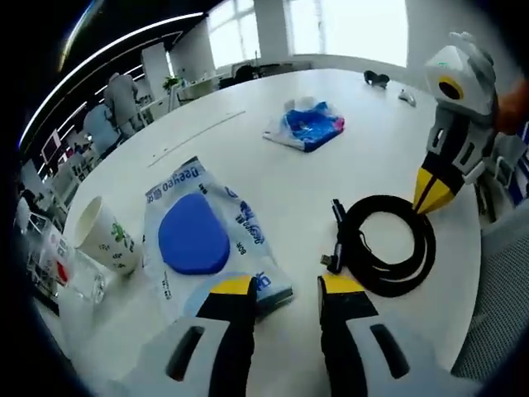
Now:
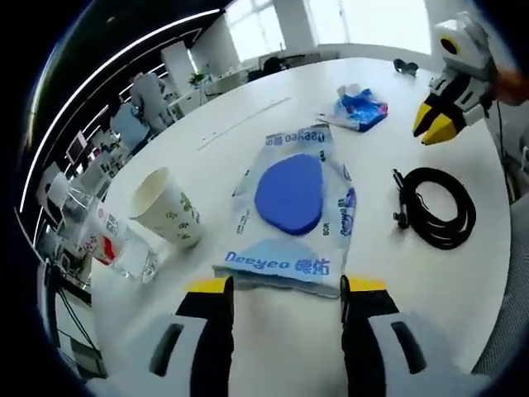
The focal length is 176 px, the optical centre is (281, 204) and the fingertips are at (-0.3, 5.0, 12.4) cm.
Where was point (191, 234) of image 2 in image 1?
[125, 263]
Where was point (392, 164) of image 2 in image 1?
[337, 190]
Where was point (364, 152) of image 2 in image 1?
[307, 176]
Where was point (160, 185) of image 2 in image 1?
[93, 218]
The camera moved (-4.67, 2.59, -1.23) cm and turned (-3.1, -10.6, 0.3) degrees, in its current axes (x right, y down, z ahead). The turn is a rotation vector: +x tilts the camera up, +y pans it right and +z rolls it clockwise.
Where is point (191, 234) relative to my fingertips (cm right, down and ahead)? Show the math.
Same point in image 1: (125, 263)
Lens distortion: too large to triangulate
Depth by eye ≈ 17.5 cm
Right of the camera ≈ -10.0 cm
Down from the camera ≈ 3.4 cm
Offset = (right, down, depth) − fingertips = (-10.0, 3.4, 17.5) − (-0.3, 5.0, 12.4) = (-9.7, -1.6, 5.1) cm
If I closed now, would that point be between the fingertips? no
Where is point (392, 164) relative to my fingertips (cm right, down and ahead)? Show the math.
Same point in image 1: (337, 190)
Lens distortion: too large to triangulate
Depth by eye ≈ 19.0 cm
Right of the camera ≈ 14.4 cm
Down from the camera ≈ -5.2 cm
Offset = (right, down, depth) − fingertips = (14.4, -5.2, 19.0) − (-0.3, 5.0, 12.4) = (14.7, -10.2, 6.6) cm
If I closed now, would that point be between the fingertips? no
